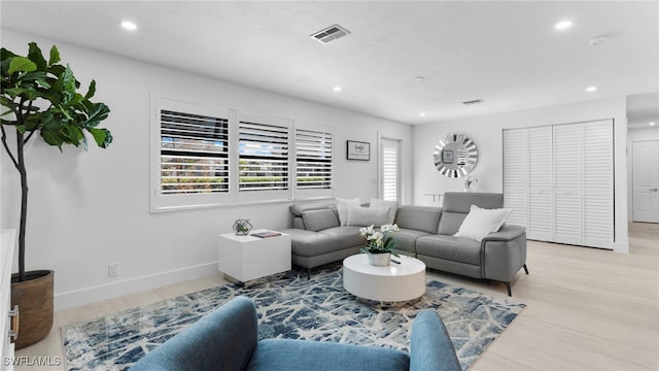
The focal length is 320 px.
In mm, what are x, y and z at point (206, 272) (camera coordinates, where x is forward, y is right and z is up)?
(3797, -1472, -1041)

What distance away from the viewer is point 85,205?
2994 mm

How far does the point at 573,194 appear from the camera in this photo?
17.5ft

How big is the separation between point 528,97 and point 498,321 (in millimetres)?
3706

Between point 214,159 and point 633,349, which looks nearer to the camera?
point 633,349

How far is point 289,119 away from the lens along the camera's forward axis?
473cm

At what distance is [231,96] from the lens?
406 centimetres

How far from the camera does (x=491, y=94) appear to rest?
4660mm

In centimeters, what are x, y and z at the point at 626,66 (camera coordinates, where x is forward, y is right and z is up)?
(349, 327, 131)

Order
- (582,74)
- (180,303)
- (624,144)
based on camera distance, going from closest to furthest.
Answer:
(180,303) → (582,74) → (624,144)

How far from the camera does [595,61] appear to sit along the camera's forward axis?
11.0 feet

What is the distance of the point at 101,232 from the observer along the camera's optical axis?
3.08 meters

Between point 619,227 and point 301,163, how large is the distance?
502cm

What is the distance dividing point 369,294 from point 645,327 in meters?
2.17

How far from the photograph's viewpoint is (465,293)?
3.21 metres

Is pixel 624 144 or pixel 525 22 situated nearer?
pixel 525 22

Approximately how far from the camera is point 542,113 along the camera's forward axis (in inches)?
219

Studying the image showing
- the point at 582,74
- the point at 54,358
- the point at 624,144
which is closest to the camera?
the point at 54,358

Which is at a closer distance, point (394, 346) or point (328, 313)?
point (394, 346)

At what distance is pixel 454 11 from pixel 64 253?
12.7 ft

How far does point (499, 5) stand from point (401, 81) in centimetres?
181

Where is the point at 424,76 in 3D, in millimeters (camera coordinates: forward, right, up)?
(3859, 1158, 1321)

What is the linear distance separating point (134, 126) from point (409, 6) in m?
2.85
